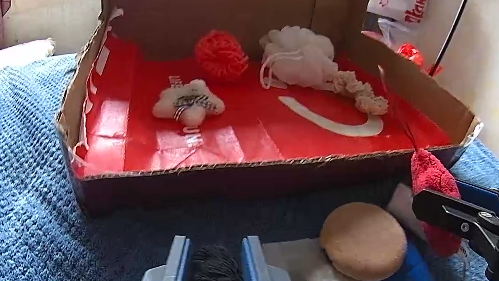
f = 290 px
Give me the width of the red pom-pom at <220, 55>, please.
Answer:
Just about 1.9 in.
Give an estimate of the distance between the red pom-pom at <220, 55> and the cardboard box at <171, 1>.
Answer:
I'd say 4.3 in.
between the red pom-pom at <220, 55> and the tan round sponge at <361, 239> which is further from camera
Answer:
Probably the red pom-pom.
